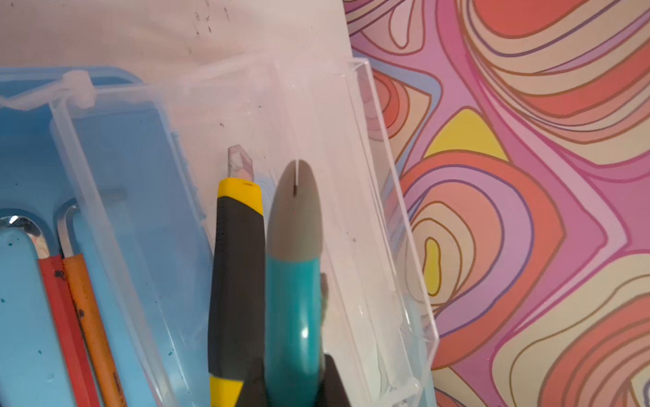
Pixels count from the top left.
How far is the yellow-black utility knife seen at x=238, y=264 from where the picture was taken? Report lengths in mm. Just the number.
169
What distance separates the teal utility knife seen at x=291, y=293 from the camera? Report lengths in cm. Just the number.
7.2
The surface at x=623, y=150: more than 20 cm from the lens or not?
Yes.
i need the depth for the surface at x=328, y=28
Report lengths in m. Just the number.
0.483
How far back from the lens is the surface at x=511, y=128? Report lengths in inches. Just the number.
19.3
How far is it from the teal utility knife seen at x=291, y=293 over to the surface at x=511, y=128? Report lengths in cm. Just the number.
51.4
